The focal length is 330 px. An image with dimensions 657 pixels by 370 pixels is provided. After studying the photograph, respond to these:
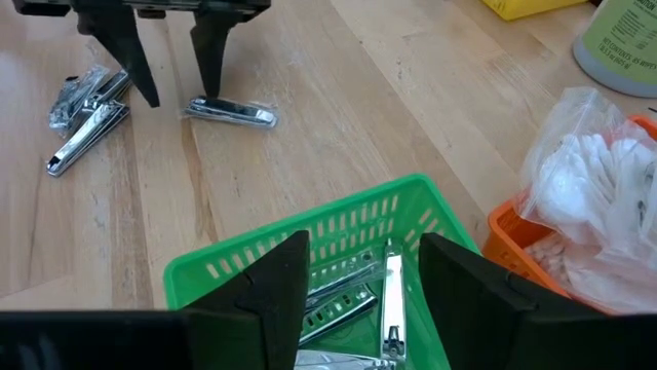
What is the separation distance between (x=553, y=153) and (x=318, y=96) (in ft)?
0.635

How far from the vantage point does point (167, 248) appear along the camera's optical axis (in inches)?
8.77

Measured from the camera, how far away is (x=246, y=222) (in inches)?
9.21

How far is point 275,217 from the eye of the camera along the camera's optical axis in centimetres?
23.7

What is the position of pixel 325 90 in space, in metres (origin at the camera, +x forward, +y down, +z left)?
(0.306, -0.089, 0.003)

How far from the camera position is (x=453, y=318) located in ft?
0.264

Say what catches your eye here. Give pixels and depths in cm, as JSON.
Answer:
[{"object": "green slotted basket", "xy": [339, 222], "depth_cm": 18.7}]

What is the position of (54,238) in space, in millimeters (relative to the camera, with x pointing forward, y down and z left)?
(225, 36, 189)

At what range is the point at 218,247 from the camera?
162 millimetres

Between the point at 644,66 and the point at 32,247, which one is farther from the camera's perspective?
the point at 644,66

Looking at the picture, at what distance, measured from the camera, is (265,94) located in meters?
0.302

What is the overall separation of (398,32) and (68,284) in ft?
1.197

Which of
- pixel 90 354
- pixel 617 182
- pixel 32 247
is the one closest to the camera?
pixel 90 354

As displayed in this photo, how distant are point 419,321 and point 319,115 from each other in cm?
18.1

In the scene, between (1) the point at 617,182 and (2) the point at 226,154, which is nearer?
(1) the point at 617,182

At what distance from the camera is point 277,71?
12.58 inches

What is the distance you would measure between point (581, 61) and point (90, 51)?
494mm

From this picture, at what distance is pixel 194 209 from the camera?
239 millimetres
